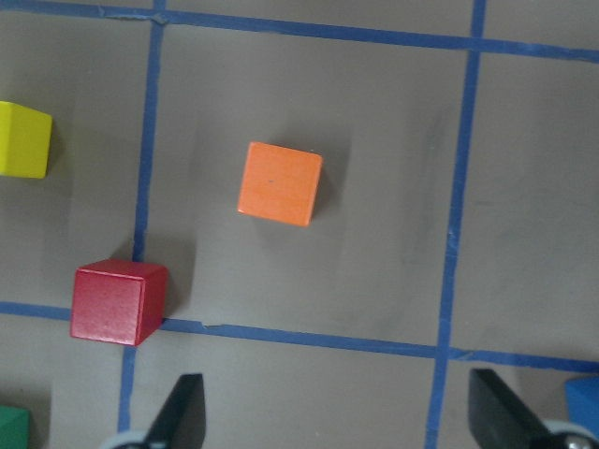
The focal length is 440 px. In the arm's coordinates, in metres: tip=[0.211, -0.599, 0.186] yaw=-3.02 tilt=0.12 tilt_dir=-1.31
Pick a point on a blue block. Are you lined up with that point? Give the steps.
Blue block: pixel (581, 390)
Going straight down, the gripper lands at: (321, 299)
Gap right in the image ≈ 0.194 m
Gap up in the image ≈ -0.070 m
Image right, in the arm's axes = (cos(yaw), sin(yaw)) = (cos(-3.02), sin(-3.02)) = (-0.993, -0.121)
Image up, in the arm's axes = (-sin(yaw), cos(yaw)) = (0.121, -0.993)
Move = gap right × image right + gap up × image up = 0.194 × (-0.993, -0.121) + (-0.070) × (0.121, -0.993) = (-0.201, 0.046) m
New position = tip + move = (0.211, -0.599) + (-0.201, 0.046) = (0.010, -0.553) m
Distance to move = √((-0.201)² + 0.046²) = 0.206 m
Lined up (within 0.02 m)? 0.206 ≥ 0.02, so no
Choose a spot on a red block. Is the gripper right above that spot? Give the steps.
Red block: pixel (119, 295)
Going straight down, the gripper lands at: (321, 299)
Gap right in the image ≈ -0.138 m
Gap up in the image ≈ 0.013 m
Image right, in the arm's axes = (cos(yaw), sin(yaw)) = (cos(-3.02), sin(-3.02)) = (-0.993, -0.121)
Image up, in the arm's axes = (-sin(yaw), cos(yaw)) = (0.121, -0.993)
Move = gap right × image right + gap up × image up = -0.138 × (-0.993, -0.121) + 0.013 × (0.121, -0.993) = (0.139, 0.004) m
New position = tip + move = (0.211, -0.599) + (0.139, 0.004) = (0.350, -0.595) m
Distance to move = √(0.139² + 0.004²) = 0.139 m
Lined up (within 0.02 m)? 0.139 ≥ 0.02, so no
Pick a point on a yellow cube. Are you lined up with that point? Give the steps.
Yellow cube: pixel (25, 128)
Going straight down, the gripper lands at: (321, 299)
Gap right in the image ≈ -0.209 m
Gap up in the image ≈ 0.131 m
Image right, in the arm's axes = (cos(yaw), sin(yaw)) = (cos(-3.02), sin(-3.02)) = (-0.993, -0.121)
Image up, in the arm's axes = (-sin(yaw), cos(yaw)) = (0.121, -0.993)
Move = gap right × image right + gap up × image up = -0.209 × (-0.993, -0.121) + 0.131 × (0.121, -0.993) = (0.223, -0.105) m
New position = tip + move = (0.211, -0.599) + (0.223, -0.105) = (0.434, -0.704) m
Distance to move = √(0.223² + (-0.105)²) = 0.246 m
Lined up (within 0.02 m)? 0.246 ≥ 0.02, so no
